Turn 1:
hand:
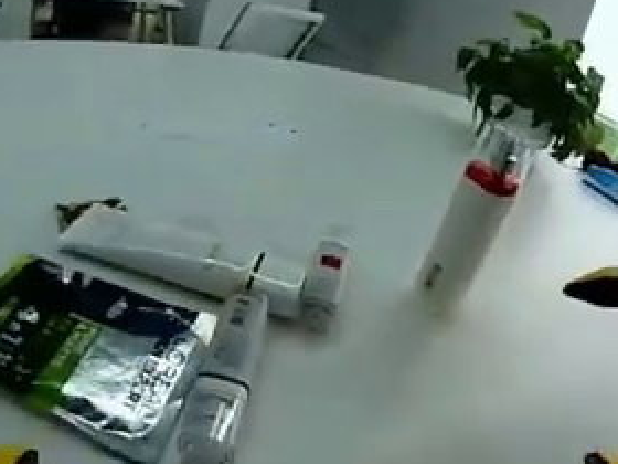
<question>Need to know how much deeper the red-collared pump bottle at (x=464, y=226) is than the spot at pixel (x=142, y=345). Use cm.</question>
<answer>8.1 centimeters</answer>
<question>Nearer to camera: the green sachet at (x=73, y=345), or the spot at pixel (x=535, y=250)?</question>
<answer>The green sachet at (x=73, y=345)</answer>
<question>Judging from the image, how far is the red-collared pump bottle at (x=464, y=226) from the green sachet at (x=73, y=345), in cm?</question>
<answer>29.0 centimeters</answer>
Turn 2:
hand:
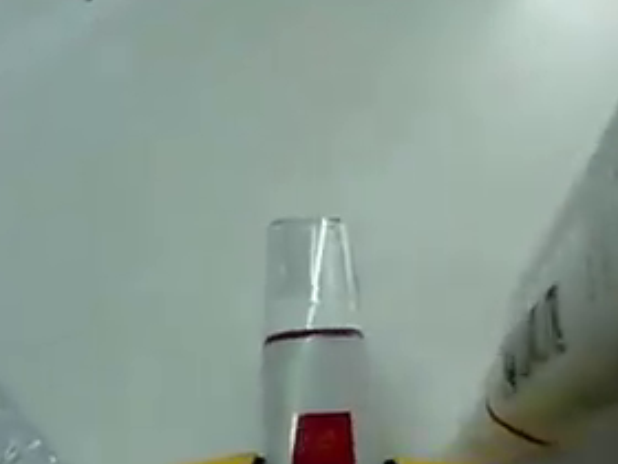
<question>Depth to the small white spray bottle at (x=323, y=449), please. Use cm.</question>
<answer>10.0 centimeters</answer>
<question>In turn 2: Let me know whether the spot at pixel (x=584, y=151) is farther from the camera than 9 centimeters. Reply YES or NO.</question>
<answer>YES</answer>
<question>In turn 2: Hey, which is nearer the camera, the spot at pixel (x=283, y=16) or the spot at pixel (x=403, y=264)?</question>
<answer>The spot at pixel (x=403, y=264)</answer>
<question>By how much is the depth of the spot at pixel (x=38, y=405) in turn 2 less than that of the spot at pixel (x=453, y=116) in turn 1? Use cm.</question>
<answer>109.3 centimeters</answer>
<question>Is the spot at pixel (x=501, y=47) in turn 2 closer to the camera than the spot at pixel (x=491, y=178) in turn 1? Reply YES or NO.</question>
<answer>YES</answer>
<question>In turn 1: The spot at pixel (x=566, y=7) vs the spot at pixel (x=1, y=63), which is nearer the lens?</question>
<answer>The spot at pixel (x=1, y=63)</answer>
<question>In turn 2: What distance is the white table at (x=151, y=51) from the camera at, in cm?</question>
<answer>26.5 centimeters</answer>
